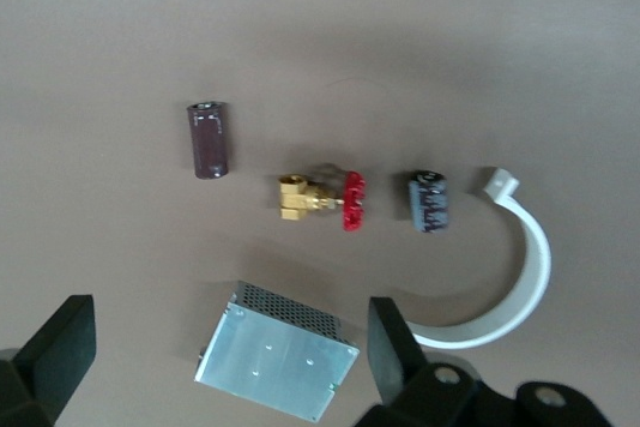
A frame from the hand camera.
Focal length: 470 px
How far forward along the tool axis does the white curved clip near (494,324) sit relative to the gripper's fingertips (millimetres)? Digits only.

264

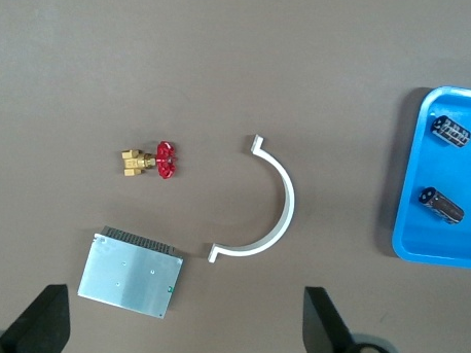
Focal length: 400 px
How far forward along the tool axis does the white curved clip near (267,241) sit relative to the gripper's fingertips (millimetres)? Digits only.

418

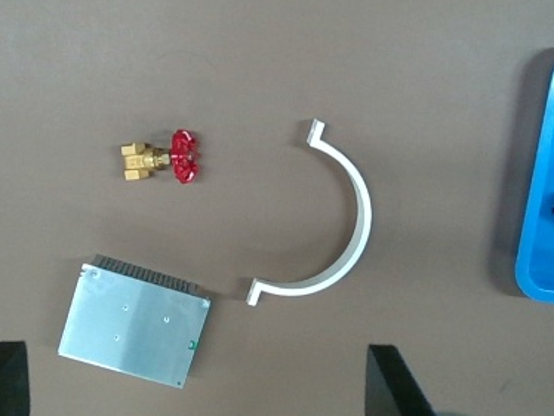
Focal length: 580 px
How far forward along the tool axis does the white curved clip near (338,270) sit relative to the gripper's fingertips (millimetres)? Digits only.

410

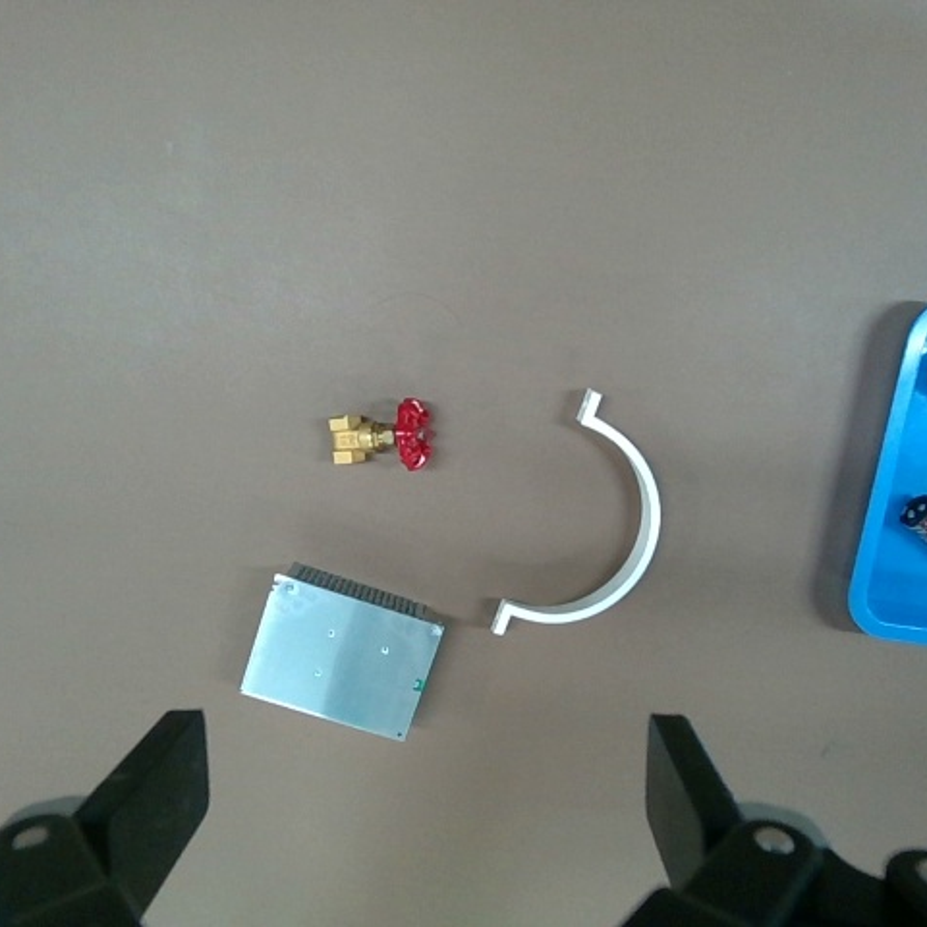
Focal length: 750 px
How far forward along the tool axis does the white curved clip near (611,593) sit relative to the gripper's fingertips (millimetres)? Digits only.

401

